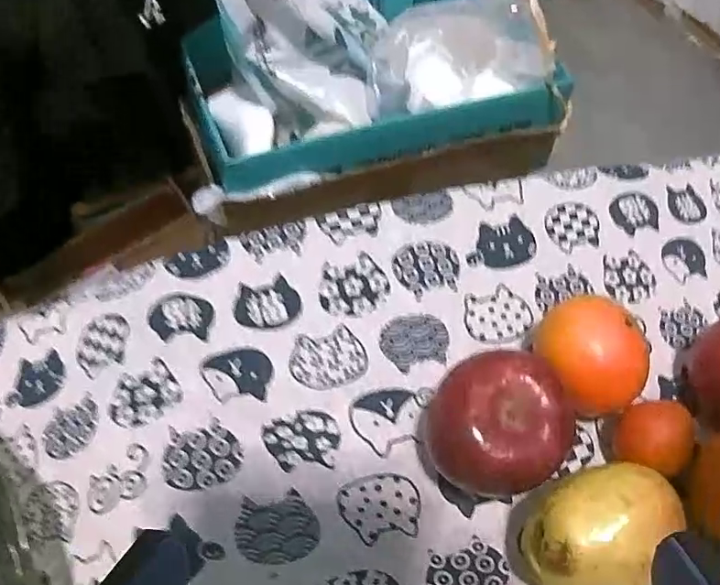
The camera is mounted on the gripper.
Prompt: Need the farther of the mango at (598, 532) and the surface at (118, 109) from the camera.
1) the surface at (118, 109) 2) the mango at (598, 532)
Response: 1

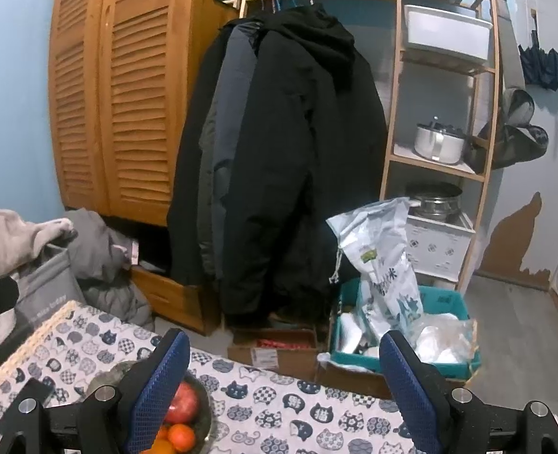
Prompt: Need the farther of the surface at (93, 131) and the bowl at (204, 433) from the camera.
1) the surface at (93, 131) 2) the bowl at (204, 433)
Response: 1

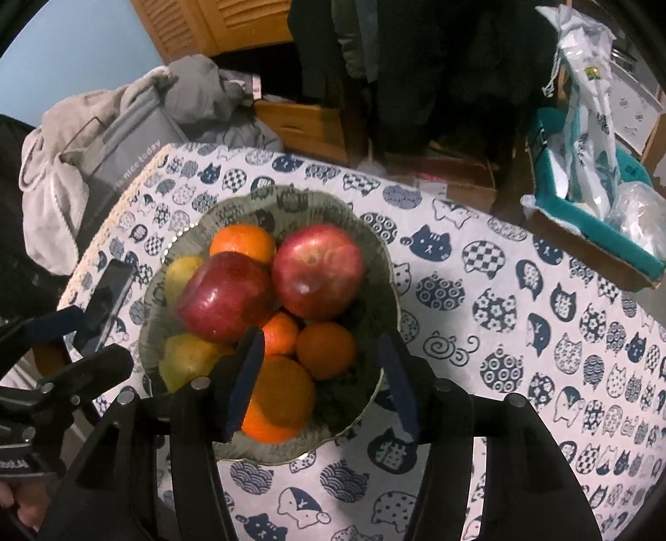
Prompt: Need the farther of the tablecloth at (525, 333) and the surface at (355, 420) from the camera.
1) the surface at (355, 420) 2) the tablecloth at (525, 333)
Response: 2

